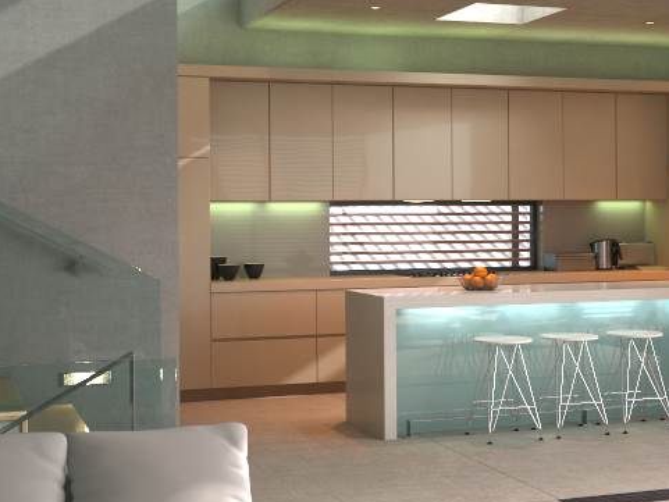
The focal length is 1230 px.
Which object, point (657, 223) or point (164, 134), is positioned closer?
point (164, 134)

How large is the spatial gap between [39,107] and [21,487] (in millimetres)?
4339

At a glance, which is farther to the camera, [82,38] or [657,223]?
[657,223]

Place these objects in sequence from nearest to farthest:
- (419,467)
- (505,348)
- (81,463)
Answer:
(81,463), (419,467), (505,348)

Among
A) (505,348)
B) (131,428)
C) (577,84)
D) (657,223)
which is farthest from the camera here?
(657,223)

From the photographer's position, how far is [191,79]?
938 cm

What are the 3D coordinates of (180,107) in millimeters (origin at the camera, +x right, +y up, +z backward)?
(-1167, 1088, -9357)

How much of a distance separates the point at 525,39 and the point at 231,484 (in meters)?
8.13

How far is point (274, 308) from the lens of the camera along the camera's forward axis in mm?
9620

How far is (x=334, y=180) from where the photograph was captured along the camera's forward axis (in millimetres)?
9975

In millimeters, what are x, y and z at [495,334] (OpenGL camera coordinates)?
(1071, -552, -8130)

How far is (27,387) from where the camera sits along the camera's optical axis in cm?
373

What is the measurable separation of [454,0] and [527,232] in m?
3.00

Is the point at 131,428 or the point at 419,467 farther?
the point at 419,467

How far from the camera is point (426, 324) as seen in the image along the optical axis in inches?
314

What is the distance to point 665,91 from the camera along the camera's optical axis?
10.6 meters

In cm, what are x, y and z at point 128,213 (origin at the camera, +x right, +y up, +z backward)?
(-120, 22, -723)

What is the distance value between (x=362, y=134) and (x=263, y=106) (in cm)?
85

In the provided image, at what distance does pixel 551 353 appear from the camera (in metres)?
8.26

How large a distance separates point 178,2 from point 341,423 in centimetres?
378

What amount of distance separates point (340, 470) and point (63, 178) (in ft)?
7.51

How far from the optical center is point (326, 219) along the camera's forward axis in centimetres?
1037

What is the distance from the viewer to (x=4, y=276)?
576 cm
